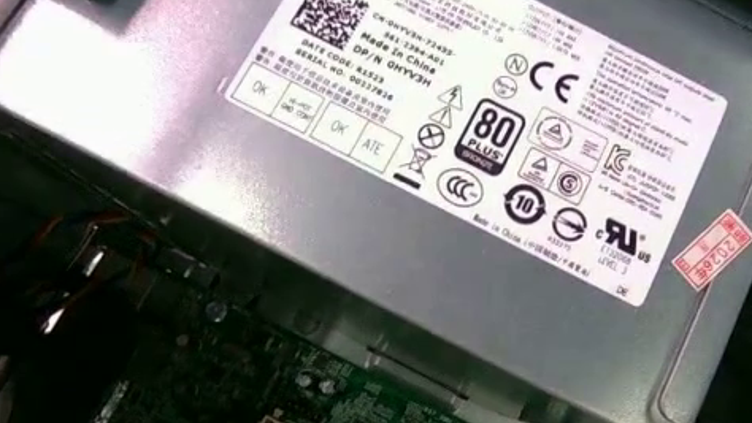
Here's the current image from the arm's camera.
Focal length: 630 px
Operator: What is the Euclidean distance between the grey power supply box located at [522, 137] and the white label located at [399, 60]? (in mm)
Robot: 25 millimeters
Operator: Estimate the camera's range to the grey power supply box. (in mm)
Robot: 108 millimeters
